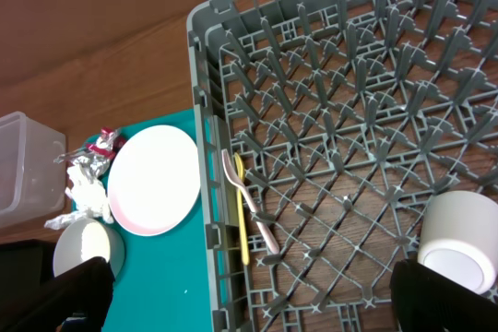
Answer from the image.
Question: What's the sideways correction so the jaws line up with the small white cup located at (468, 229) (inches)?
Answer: Maybe 7.5 inches to the right.

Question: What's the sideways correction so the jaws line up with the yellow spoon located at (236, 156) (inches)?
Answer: Maybe 0.9 inches to the left.

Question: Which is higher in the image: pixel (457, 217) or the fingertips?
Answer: Pixel (457, 217) is higher in the image.

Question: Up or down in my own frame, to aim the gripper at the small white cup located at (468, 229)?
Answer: Shift down.

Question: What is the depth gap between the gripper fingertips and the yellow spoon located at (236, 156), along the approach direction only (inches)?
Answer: Approx. 13.3 inches.

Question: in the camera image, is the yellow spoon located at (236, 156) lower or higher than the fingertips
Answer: In the camera image, the yellow spoon located at (236, 156) appears higher than the fingertips.

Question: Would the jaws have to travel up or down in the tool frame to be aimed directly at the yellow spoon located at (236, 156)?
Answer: Move down.

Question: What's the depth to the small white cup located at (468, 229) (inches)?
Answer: It's 10.3 inches away.

